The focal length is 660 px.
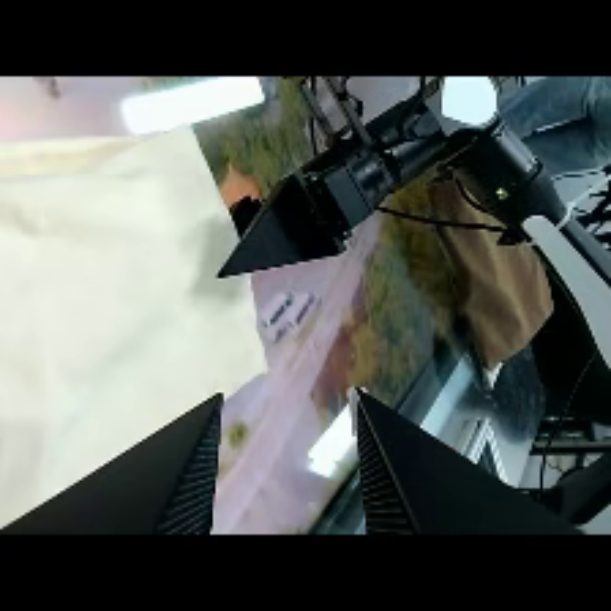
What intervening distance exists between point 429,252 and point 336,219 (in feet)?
1.375

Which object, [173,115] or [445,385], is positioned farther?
[445,385]

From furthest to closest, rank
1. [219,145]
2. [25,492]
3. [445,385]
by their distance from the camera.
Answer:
[445,385] → [219,145] → [25,492]

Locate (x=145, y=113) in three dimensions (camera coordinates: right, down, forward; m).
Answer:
(-0.101, -0.148, 0.476)

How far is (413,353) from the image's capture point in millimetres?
797

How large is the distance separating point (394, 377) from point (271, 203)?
0.348m

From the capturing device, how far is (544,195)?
20.05 inches

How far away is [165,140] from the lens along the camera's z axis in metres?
0.489

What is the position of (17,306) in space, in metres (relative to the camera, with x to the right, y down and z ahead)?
(-0.154, -0.005, 0.378)

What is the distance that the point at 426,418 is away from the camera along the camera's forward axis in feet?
2.643

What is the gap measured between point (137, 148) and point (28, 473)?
23.3 cm

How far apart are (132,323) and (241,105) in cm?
23.5

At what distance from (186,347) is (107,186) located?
12.8 centimetres

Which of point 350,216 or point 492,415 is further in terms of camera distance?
point 492,415

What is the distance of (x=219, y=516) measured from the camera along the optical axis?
1.634 ft

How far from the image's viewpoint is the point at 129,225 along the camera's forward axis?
45.3cm

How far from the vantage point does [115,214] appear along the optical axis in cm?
44.4

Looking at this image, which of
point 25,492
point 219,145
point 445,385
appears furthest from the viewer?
point 445,385

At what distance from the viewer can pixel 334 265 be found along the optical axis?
0.670 m

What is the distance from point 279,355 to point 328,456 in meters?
0.119

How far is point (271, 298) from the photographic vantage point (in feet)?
1.895

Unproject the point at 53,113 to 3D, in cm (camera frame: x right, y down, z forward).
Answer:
(-14.5, -12.8, 41.1)

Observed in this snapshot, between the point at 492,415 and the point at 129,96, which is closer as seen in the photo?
the point at 129,96
